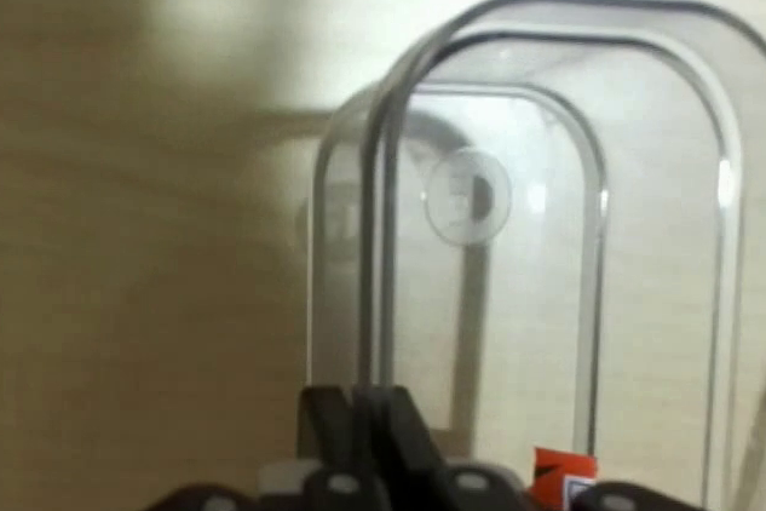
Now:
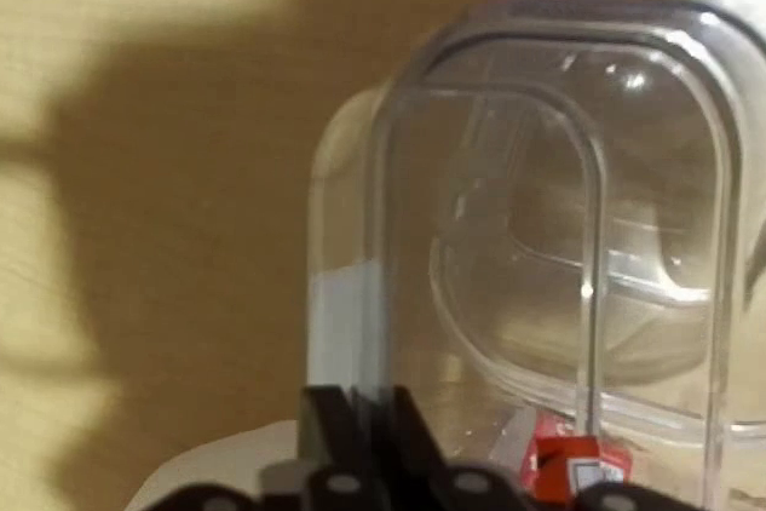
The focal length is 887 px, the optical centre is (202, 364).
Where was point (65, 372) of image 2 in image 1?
out of view
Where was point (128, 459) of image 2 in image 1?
out of view
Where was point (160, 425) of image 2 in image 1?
out of view
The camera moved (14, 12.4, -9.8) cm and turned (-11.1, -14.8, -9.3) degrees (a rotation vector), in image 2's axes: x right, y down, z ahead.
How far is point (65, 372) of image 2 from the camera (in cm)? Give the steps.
In image 1: out of view, so can't triangulate
Depth by eye ~ 40.7 cm
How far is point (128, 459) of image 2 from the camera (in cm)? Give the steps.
In image 1: out of view, so can't triangulate
Depth by eye ~ 41.5 cm
